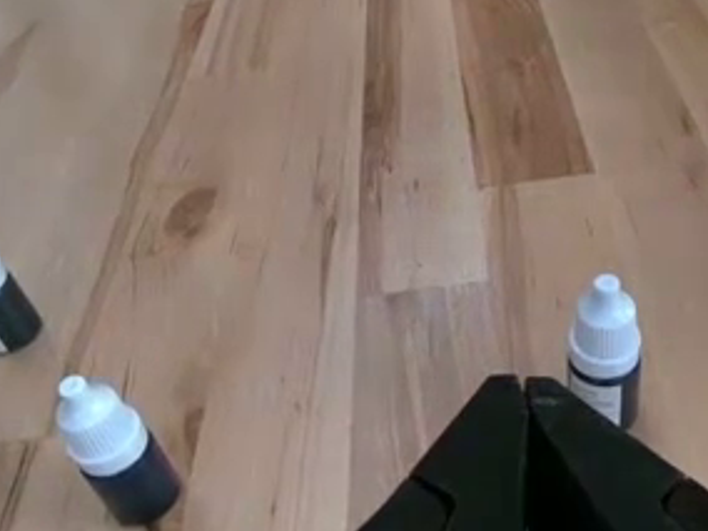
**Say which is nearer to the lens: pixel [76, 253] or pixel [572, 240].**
Pixel [572, 240], it seems.

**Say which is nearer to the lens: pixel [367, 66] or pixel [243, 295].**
Pixel [243, 295], it seems.

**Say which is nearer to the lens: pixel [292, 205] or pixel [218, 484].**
Pixel [218, 484], it seems.

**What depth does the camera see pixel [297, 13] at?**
That's 437 millimeters.

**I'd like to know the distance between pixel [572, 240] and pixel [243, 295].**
Just about 112 millimeters.

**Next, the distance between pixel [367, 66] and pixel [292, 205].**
Estimated: 103 millimeters.

